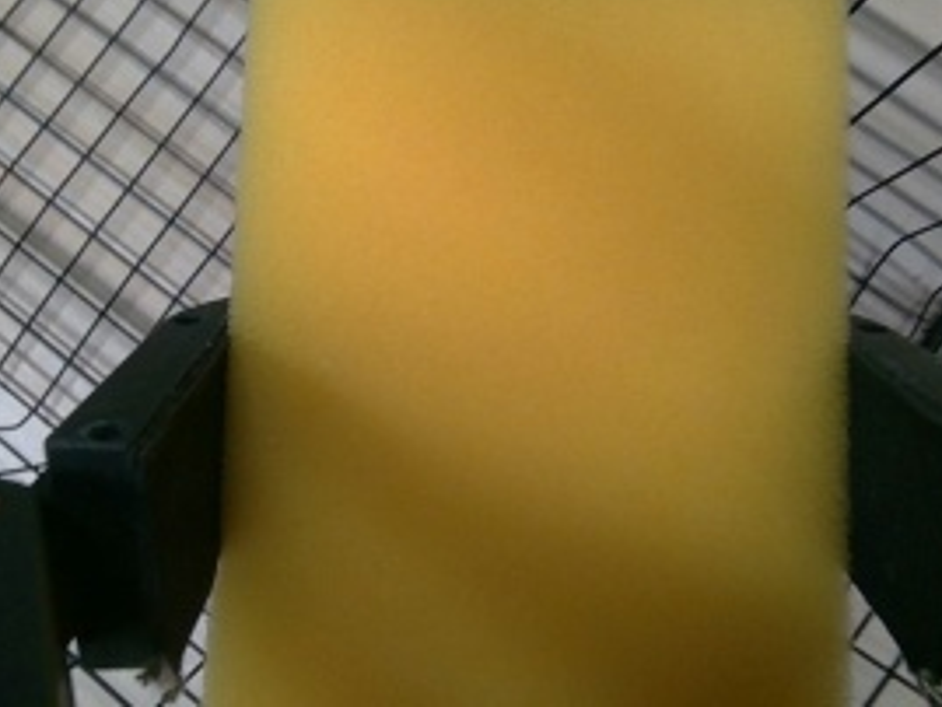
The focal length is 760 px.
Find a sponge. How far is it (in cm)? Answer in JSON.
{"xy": [541, 327], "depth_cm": 8.1}
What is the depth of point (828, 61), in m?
0.08
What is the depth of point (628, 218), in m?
0.08
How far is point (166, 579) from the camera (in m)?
0.07
